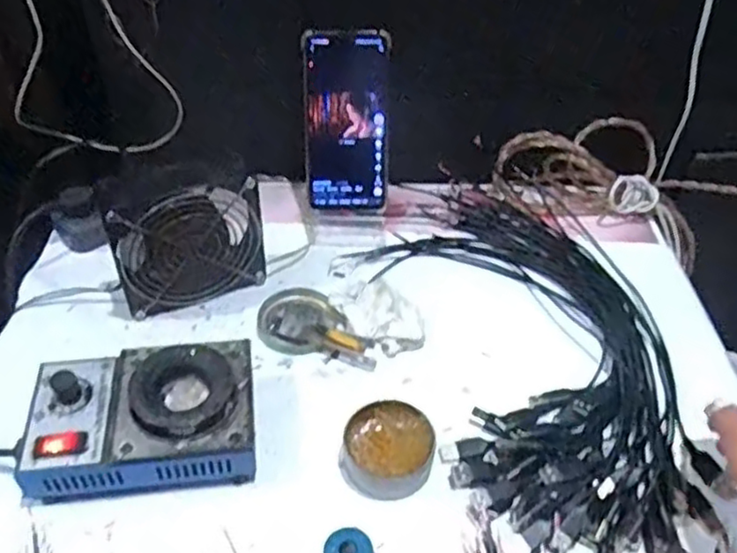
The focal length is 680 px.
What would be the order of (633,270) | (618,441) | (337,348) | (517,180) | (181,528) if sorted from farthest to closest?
(517,180) → (633,270) → (337,348) → (618,441) → (181,528)

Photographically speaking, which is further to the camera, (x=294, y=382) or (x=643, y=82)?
(x=643, y=82)

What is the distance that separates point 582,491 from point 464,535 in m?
0.086

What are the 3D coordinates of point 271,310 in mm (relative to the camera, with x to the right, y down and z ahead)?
(-82, 29, 582)

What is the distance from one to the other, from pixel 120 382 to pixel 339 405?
0.161 m

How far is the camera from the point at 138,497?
452 mm

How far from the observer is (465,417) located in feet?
1.699

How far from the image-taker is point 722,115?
2.322 ft

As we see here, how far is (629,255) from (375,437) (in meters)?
0.325

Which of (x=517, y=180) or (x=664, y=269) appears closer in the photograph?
(x=664, y=269)

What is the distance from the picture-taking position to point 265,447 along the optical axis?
495mm

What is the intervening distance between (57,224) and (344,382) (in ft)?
1.008

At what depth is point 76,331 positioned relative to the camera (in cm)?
56.4

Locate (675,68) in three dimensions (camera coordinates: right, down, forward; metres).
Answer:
(0.297, -0.201, 0.660)

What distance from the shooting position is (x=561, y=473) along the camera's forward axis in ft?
1.545

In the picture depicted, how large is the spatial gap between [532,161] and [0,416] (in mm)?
534

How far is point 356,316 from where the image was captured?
0.567 metres

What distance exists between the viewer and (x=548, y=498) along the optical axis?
460mm

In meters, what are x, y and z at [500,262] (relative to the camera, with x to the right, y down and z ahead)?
(0.122, -0.013, 0.635)

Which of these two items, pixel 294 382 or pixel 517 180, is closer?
pixel 294 382

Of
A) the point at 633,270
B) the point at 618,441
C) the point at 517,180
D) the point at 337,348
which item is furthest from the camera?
the point at 517,180

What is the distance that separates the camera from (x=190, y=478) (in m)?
0.453

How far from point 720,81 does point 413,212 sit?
1.130 feet
